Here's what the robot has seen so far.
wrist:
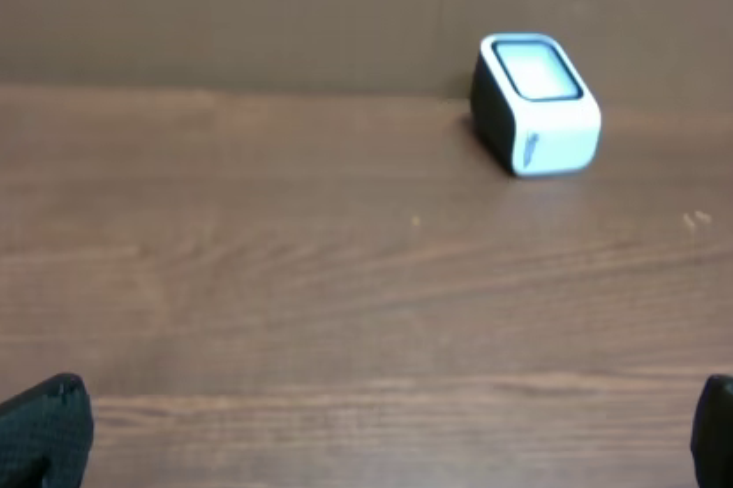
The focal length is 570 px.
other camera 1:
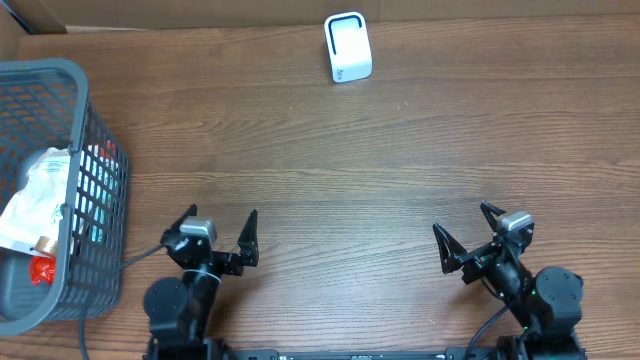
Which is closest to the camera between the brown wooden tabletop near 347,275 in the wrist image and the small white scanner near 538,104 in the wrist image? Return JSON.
{"value": "brown wooden tabletop"}
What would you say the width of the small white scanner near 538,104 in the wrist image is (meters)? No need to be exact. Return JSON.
{"value_m": 0.11}
